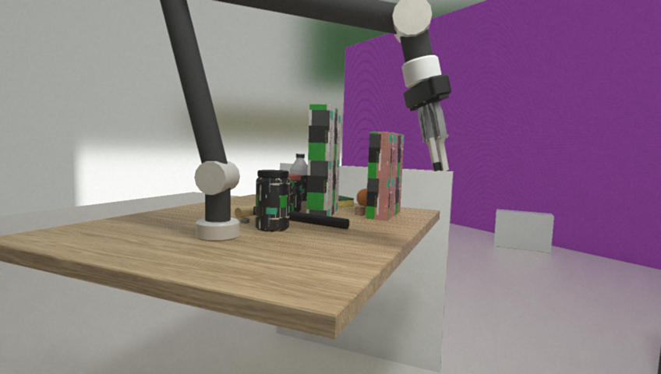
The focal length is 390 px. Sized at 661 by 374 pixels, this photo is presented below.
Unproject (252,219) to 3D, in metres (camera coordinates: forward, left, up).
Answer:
(1.006, 0.199, -0.083)

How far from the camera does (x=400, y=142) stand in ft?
3.715

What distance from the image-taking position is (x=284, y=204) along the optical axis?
86.6cm

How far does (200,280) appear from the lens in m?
0.542

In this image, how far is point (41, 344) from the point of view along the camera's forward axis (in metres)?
1.644

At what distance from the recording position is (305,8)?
2.325 feet

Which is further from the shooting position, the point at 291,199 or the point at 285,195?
the point at 291,199

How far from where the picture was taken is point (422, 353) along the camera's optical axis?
154.6 centimetres

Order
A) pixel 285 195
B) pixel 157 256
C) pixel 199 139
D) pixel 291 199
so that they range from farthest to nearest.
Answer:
pixel 291 199, pixel 285 195, pixel 199 139, pixel 157 256

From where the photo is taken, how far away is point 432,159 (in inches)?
28.60

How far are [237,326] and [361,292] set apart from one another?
1.512m

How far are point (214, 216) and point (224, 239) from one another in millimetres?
50

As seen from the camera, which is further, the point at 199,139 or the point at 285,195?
the point at 285,195

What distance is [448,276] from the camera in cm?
269.9

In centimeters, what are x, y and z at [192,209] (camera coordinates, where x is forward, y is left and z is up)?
(111.8, 39.4, -6.5)

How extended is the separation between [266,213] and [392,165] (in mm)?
384

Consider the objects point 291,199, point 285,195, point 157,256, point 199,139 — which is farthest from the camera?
point 291,199

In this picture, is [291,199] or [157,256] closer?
[157,256]

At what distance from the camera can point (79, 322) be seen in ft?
6.076

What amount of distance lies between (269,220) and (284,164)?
2.898 ft

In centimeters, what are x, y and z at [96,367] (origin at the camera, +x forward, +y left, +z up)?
(148.7, 88.7, -68.3)

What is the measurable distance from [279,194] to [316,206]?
0.184 meters

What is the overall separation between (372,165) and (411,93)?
0.355 metres
